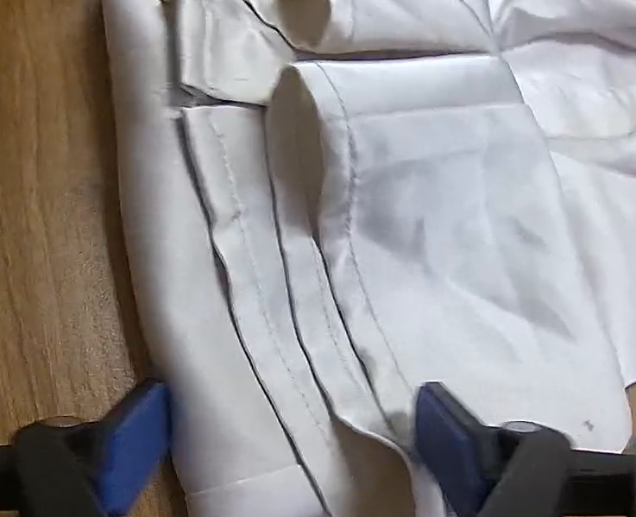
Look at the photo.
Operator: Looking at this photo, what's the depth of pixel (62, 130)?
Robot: 7.2 inches
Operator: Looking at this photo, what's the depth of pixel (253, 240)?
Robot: 6.0 inches
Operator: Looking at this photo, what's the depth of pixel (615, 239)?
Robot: 9.4 inches
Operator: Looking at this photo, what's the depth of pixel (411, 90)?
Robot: 6.7 inches
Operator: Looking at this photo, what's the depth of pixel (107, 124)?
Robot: 7.5 inches
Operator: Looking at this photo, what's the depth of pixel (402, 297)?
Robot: 6.2 inches
